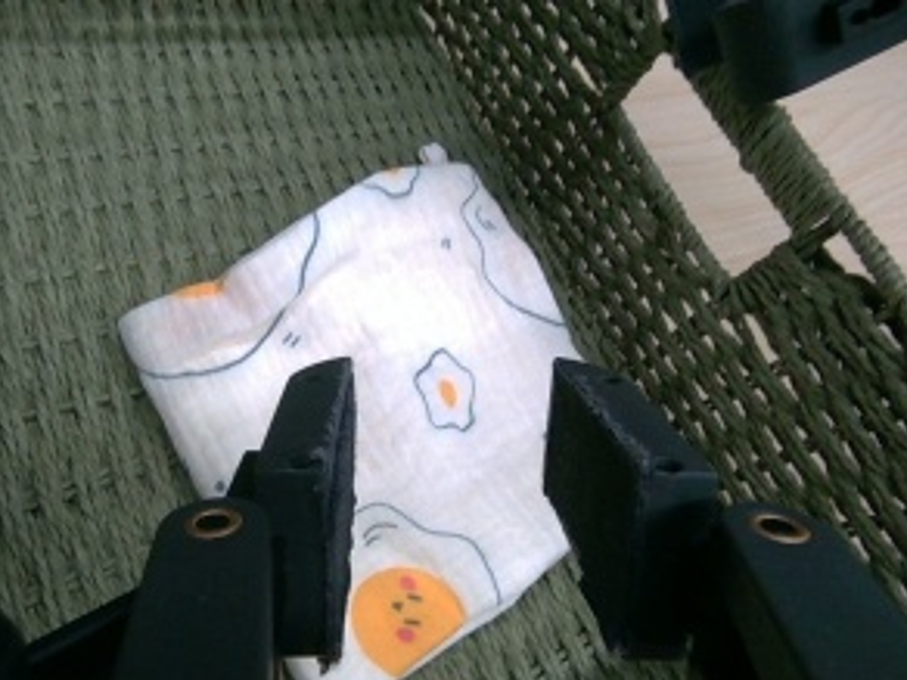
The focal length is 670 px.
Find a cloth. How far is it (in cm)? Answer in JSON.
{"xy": [396, 284], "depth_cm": 23.7}
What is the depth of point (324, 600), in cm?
7.7
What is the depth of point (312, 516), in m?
0.075
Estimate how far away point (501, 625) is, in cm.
22.5
